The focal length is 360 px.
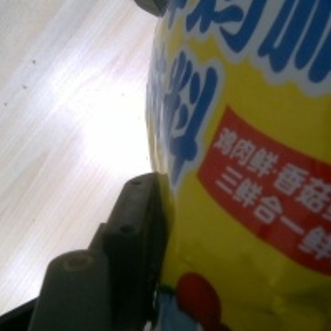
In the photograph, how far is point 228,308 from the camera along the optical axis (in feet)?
0.21

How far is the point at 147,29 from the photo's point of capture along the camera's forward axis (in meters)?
0.29

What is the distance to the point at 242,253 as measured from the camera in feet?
0.20

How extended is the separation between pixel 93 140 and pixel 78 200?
61mm

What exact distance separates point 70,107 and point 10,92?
0.191ft

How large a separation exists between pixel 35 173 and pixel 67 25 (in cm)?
11.1

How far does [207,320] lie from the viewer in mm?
66

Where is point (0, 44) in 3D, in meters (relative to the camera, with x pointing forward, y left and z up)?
(0.189, 0.083, 0.061)

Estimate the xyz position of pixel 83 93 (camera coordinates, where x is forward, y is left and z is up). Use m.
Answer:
(0.272, 0.059, 0.052)

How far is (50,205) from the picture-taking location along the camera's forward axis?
0.31m

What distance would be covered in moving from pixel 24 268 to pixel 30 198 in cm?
8.7

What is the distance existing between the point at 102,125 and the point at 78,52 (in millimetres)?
84

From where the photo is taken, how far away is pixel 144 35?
0.970 feet

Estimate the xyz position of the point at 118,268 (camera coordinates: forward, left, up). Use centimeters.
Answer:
(8.1, 1.0, -2.3)

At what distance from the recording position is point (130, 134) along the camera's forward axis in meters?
0.37

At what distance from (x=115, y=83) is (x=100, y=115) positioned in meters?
0.03

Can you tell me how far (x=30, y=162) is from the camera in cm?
26.2

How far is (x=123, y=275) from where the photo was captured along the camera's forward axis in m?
0.08
